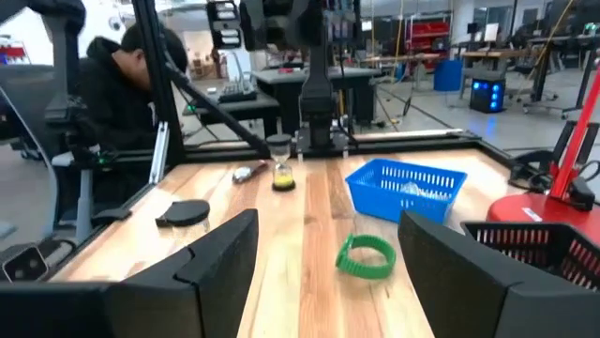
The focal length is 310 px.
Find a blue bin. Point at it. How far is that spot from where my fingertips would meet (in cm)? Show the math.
Where the fingertips would meet: at (330, 223), depth ≈ 10.9 cm
Blue bin: at (380, 206), depth ≈ 45.2 cm
Ahead = object depth − fingertip depth = 45.2 − 10.9 = 34.3 cm
Right of the fingertips ≈ 10.8 cm
Down from the fingertips ≈ 3.3 cm
Straight-line distance = √(ahead² + right² + down²) = √(34.3² + 10.8² + 3.3²) = 36.1 cm
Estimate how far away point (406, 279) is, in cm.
34.2
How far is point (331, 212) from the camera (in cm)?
49.2
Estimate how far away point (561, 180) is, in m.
0.367
